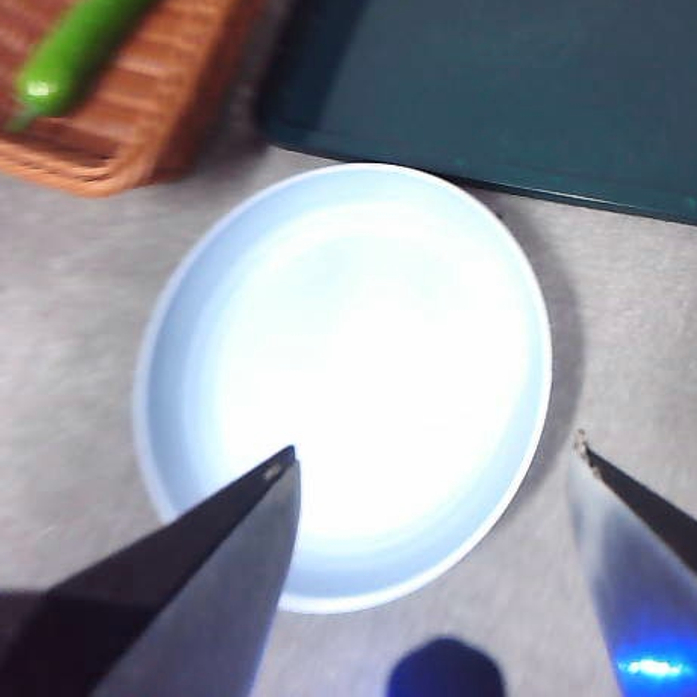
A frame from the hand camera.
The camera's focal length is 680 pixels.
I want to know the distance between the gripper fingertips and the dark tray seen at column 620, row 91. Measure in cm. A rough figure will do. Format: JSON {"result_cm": 26}
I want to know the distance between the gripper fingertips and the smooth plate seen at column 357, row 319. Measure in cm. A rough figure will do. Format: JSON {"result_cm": 22}
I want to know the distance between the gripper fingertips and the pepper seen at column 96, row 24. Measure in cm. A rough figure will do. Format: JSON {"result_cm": 38}
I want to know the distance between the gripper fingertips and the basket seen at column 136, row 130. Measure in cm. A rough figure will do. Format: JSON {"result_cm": 27}
